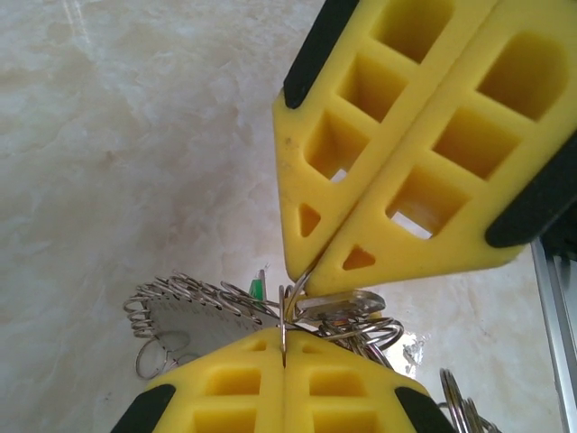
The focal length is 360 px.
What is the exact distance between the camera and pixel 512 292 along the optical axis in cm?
27.6

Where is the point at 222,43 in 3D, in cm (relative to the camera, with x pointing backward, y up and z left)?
(-39.1, 19.4, 6.7)

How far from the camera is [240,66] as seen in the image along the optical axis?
374 millimetres

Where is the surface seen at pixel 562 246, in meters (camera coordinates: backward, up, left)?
(-0.303, -0.024, -0.242)

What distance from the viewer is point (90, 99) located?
0.310m

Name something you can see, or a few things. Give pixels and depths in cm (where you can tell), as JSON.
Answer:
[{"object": "green tag", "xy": [259, 289]}, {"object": "keyring", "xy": [284, 327]}, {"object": "marble table", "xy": [109, 135], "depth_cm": 29.2}]

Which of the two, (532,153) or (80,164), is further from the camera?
(80,164)

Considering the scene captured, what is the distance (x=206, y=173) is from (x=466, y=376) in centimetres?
23.8

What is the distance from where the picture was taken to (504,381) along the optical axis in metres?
0.236

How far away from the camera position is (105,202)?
258 mm

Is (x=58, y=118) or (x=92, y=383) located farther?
(x=58, y=118)

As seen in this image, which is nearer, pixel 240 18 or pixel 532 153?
pixel 532 153

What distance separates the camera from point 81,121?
29.6 centimetres

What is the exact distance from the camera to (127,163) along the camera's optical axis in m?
0.280

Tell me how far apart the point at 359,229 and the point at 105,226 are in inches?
9.01

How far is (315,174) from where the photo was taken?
67 millimetres

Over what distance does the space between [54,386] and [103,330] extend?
0.117ft
